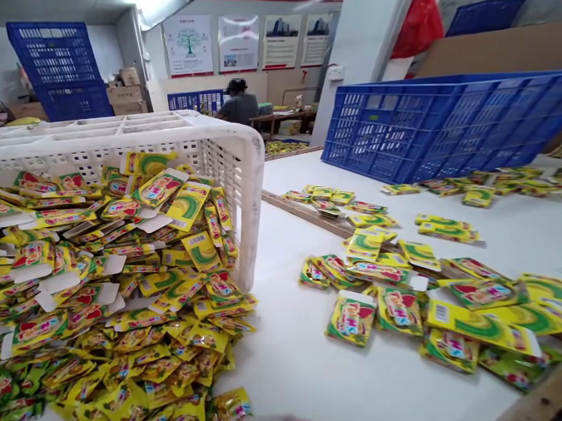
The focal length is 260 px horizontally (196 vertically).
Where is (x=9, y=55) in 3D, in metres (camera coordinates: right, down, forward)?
(-4.179, -3.327, 3.217)

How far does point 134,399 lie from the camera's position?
0.913 ft

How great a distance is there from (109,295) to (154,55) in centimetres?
489.1

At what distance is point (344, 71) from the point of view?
1856mm

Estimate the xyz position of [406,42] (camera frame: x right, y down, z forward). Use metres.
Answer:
(0.558, -1.081, 1.626)

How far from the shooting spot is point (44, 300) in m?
0.318

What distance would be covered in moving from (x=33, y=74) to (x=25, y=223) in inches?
77.07

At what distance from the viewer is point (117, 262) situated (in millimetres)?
405

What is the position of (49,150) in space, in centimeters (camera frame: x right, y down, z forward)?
(-22.5, -8.3, 20.9)

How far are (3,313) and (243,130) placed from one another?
59.6 centimetres

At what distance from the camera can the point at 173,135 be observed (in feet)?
0.863

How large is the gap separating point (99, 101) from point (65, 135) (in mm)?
1973

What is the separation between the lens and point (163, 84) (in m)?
4.160

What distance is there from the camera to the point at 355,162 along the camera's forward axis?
135.8 centimetres

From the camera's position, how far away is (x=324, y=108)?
200.5 centimetres

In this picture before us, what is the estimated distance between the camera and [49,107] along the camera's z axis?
1.577 m

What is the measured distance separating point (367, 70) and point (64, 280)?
2.001 m
